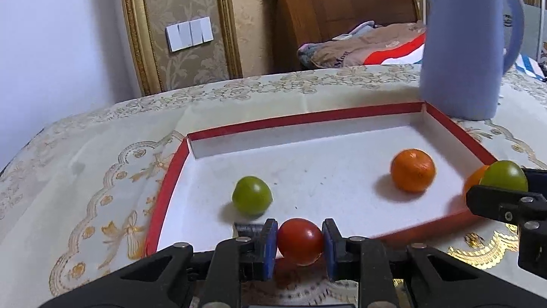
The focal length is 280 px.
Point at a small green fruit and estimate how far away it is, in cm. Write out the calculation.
Position in the image: (251, 196)
Opposite edges: (235, 185), (267, 209)
Apparent size = √((267 - 235)² + (209 - 185)²) = 40 px
Real size ≈ 3.5 cm
Depth = focal length × real size / apparent size = 280 × 3.5 / 40 = 24.5 cm
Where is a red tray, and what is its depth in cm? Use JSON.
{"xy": [168, 186], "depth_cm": 25.3}
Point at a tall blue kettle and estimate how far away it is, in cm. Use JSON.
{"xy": [468, 46], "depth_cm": 34.7}
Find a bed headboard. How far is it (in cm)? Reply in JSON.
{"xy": [340, 16], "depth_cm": 138.4}
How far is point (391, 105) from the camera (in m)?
0.355
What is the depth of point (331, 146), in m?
0.341
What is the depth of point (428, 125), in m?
0.356
